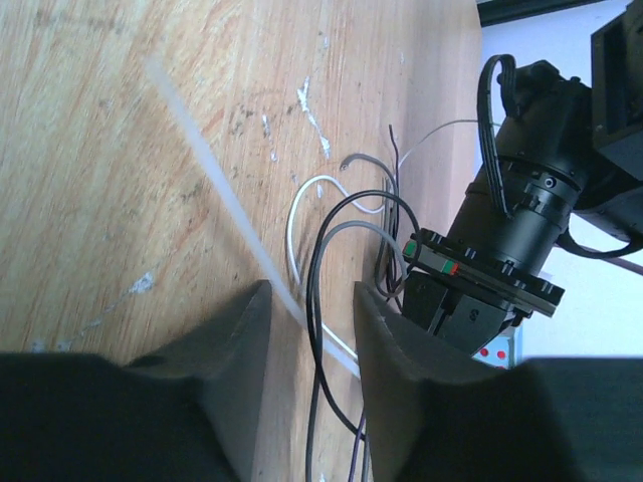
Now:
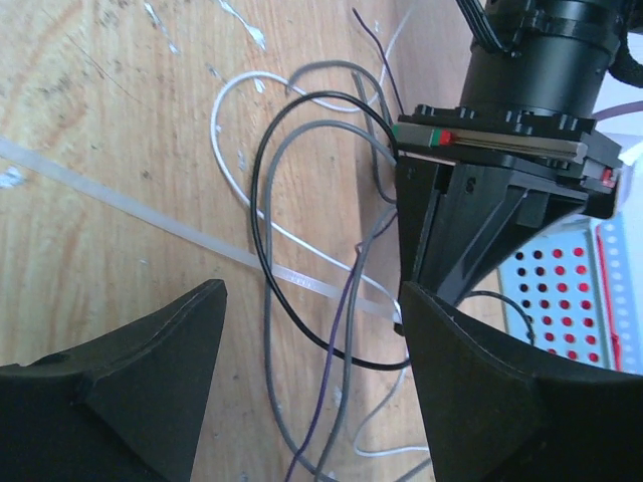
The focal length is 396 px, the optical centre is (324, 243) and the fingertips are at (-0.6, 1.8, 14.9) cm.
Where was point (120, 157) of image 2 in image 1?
[222, 260]
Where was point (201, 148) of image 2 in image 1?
[275, 251]
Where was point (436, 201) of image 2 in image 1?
[440, 318]
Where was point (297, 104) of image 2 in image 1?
[341, 208]
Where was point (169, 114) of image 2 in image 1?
[260, 219]
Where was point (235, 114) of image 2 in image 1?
[301, 219]
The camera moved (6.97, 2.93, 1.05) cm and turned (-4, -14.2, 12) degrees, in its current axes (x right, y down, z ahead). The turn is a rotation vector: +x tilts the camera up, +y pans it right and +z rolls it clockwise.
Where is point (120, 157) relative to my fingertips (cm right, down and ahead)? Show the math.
Match in image 1: (222, 260)
Lens distortion: small
Corrected for the turn = (222, 260) rotated by (4, 14.2, -12) degrees = (324, 242)
Parallax in x = 324 − 120 = 204 px
Pixels from centre = 324 − 324 = 0 px
Depth = (focal length × move right − pixels from centre × move ahead) / parallax = (396 × 6.97 − 0 × 1.05) / 204 = (2760.12 − 0) / 204 = 2760.12 / 204 = 13.5 cm
Right of the camera = (x − centre x) × depth / focal length = (120 − 324) × 13.5 / 396 = -7.0 cm
Down from the camera = (y − centre y) × depth / focal length = (157 − 243) × 13.5 / 396 = -2.9 cm
Offset = (right, down, depth) − fingertips = (-7.0, -2.9, 13.5) − (-0.6, 1.8, 14.9) = (-6.4, -4.7, -1.4) cm
Between the fingers? no
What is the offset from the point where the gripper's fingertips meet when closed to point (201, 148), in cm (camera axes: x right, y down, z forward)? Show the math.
Match in image 1: (275, 251)
Lens distortion: small
Corrected for the turn = (275, 251) rotated by (4, 14.2, -12) degrees = (373, 223)
Parallax in x = 373 − 201 = 172 px
Pixels from centre = 373 − 324 = 49 px
Depth = (focal length × move right − pixels from centre × move ahead) / parallax = (396 × 6.97 − 49 × 1.05) / 172 = (2760.12 − 51.45) / 172 = 2708.67 / 172 = 15.7 cm
Right of the camera = (x − centre x) × depth / focal length = (201 − 324) × 15.7 / 396 = -4.9 cm
Down from the camera = (y − centre y) × depth / focal length = (148 − 243) × 15.7 / 396 = -3.8 cm
Offset = (right, down, depth) − fingertips = (-4.9, -3.8, 15.7) − (-0.6, 1.8, 14.9) = (-4.3, -5.6, 0.8) cm
Between the fingers? no
